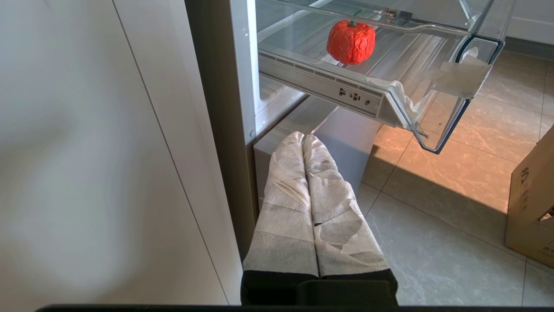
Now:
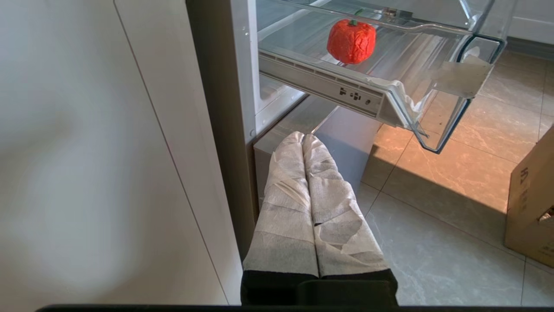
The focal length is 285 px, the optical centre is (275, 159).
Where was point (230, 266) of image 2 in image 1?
[230, 265]
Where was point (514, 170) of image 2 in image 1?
[514, 171]
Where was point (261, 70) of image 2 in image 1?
[261, 71]
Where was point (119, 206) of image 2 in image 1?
[119, 206]
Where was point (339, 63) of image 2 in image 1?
[339, 64]
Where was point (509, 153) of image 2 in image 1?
[510, 153]
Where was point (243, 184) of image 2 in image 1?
[243, 184]
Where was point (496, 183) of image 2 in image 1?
[496, 184]
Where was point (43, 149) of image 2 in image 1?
[44, 150]
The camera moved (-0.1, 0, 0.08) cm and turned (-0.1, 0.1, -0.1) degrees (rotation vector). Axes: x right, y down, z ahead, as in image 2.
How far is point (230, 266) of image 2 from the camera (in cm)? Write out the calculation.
Same point in image 1: (230, 265)
Lens distortion: small
Corrected for the turn = (230, 265) rotated by (0.1, -0.1, 0.1) degrees = (229, 264)
Disparity in y = 264 - 266 = -2 px, too small to triangulate
Estimated depth: about 63.4 cm
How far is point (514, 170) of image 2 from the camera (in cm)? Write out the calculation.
Same point in image 1: (514, 171)
Lens distortion: small
Corrected for the turn = (514, 171) rotated by (0.1, -0.1, 0.1) degrees = (513, 171)
Disparity in x = 513 - 514 = -1 px, too small to triangulate
Estimated depth: about 139.2 cm
